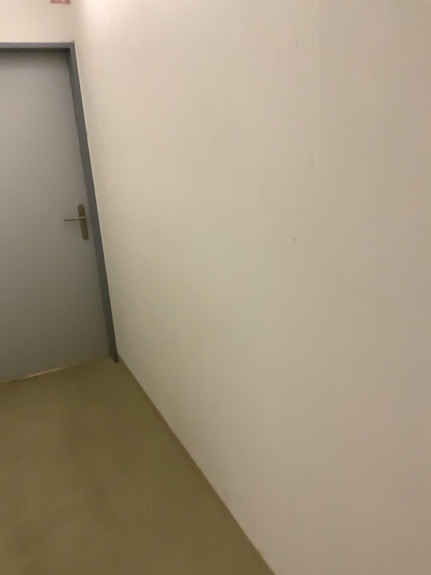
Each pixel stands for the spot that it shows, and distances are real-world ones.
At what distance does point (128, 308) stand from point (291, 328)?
1765 millimetres

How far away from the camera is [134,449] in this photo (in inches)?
93.3

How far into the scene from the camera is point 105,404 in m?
2.80

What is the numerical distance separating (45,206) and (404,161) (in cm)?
262

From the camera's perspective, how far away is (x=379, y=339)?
36.7 inches

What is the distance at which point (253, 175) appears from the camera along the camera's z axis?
1.26m

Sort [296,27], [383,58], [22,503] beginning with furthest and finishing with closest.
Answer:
[22,503]
[296,27]
[383,58]

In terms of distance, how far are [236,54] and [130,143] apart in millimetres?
1034

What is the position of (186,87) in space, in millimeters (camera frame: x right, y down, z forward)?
(-90, -619, 1536)

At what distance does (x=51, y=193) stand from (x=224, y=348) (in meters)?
1.92

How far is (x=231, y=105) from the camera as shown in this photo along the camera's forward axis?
1.30 m

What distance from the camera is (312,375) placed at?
1.17 meters

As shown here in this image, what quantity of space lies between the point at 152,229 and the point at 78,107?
1.29 metres

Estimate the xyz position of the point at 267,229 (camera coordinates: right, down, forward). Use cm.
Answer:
(14, -13, 124)

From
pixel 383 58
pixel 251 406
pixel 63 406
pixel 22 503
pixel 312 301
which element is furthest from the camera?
pixel 63 406

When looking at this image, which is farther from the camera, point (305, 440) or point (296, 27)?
point (305, 440)

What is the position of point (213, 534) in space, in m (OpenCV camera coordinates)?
(0.00, 0.97, 1.84)

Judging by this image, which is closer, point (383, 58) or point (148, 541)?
point (383, 58)

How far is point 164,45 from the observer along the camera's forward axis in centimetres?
164

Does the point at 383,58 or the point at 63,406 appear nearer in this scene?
the point at 383,58

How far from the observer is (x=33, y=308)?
10.3 ft

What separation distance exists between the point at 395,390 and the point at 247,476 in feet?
2.96

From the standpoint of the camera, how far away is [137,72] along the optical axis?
192 cm
